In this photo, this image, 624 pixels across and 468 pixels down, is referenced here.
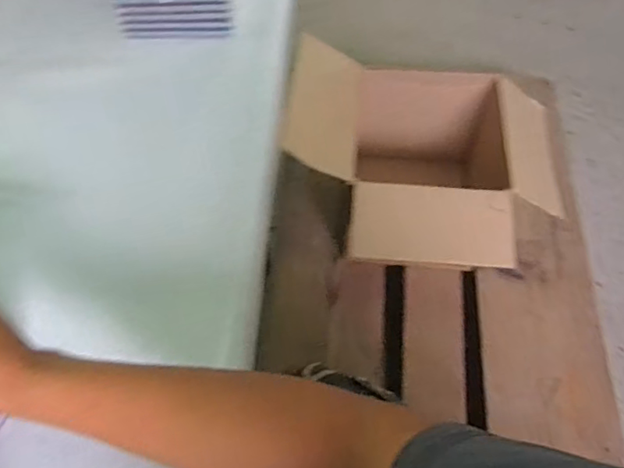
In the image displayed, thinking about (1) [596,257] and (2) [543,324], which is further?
(1) [596,257]

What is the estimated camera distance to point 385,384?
111.7 cm

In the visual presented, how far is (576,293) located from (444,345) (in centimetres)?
31.2

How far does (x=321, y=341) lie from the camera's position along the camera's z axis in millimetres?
1110

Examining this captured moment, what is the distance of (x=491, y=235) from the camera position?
0.921 metres

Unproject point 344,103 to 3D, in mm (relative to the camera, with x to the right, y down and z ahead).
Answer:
(61, -247, 1038)

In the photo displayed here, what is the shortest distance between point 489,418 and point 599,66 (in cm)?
119.3

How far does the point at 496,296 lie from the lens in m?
1.141

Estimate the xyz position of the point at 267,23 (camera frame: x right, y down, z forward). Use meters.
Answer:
(-0.054, -0.257, 0.669)

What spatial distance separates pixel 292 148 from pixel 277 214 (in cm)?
40.2

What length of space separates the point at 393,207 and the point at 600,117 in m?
1.077

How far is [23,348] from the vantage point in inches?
12.94

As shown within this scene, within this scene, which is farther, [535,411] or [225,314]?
[535,411]

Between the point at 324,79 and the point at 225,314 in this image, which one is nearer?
the point at 225,314

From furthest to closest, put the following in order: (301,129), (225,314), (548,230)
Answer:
(548,230) > (301,129) > (225,314)

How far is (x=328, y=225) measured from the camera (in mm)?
1262

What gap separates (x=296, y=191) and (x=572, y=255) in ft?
2.063

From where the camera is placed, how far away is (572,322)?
43.60 inches

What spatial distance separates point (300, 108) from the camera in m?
0.929

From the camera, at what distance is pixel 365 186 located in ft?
3.125

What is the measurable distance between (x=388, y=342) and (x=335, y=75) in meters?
0.551

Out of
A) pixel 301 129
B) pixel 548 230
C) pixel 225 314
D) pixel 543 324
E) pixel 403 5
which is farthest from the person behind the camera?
pixel 403 5

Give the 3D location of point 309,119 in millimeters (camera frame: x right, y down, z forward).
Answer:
(-5, -195, 933)
